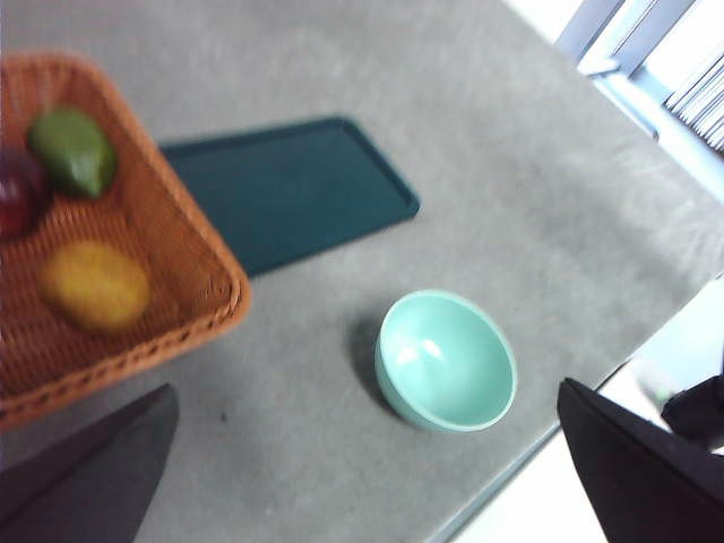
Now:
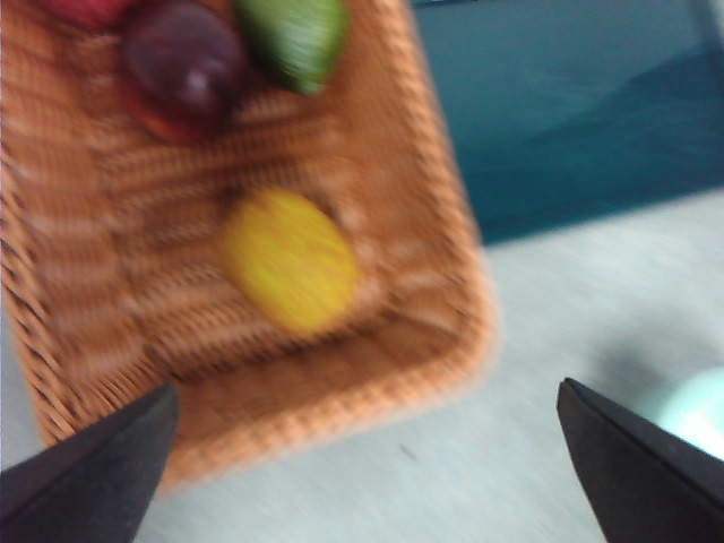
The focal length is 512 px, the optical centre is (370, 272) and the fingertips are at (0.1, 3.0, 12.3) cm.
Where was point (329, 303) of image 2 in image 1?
[130, 300]
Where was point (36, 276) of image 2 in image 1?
out of view
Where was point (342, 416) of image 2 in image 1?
[150, 358]
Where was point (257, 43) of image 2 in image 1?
[53, 170]
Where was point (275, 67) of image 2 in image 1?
[68, 182]
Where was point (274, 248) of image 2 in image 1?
[82, 268]
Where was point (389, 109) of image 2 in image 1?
[152, 191]
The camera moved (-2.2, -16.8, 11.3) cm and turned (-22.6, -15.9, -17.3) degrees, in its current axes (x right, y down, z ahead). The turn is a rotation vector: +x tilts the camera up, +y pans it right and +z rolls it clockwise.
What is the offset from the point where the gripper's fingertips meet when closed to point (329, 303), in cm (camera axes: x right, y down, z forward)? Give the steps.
Match in image 1: (130, 300)
Lens distortion: small
With the camera's turn undone = (130, 300) rotated by (22.6, 15.9, 17.3) degrees = (308, 46)
Shift in y = 46 − 303 = -257 px
Pixels from centre = 46 − 272 = -226 px
Depth = (focal length × move down − pixels from centre × move ahead) / shift = (512 × (-16.8) − (-226) × 11.3) / (-257) = (-8601.6 − (-2553.8)) / (-257) = -6047.8 / (-257) = 23.5 cm
Right of the camera = (x − centre x) × depth / focal length = (329 − 370) × 23.5 / 512 = -1.9 cm
Down from the camera = (y − centre y) × depth / focal length = (303 − 272) × 23.5 / 512 = 1.4 cm
Offset = (right, down, depth) − fingertips = (-1.9, 1.4, 23.5) − (0.1, 3.0, 12.3) = (-2.0, -1.6, 11.2) cm
Would the fingertips close on that exact spot? no
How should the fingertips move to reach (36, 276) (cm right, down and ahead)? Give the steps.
Match in image 1: out of view, so can't triangulate
Depth ≈ 20.5 cm
Right of the camera ≈ -13.2 cm
Down from the camera ≈ 0.2 cm
Offset = (right, down, depth) − fingertips = (-13.2, 0.2, 20.5) − (0.1, 3.0, 12.3) = (-13.3, -2.8, 8.2) cm
Would the fingertips close on that exact spot? no
